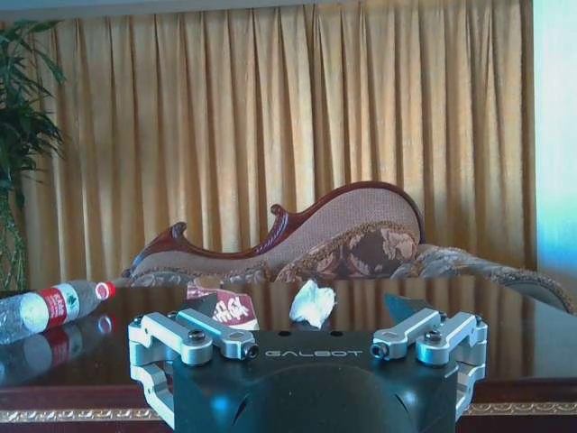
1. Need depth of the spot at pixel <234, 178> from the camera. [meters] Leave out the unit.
2.510
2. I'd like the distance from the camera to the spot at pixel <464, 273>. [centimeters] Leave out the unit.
123.6
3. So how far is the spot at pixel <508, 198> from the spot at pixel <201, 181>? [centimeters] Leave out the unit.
218.2
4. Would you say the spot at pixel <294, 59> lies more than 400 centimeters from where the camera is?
no
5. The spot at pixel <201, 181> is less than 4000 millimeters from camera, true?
yes
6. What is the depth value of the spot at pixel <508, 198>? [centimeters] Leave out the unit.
247.1
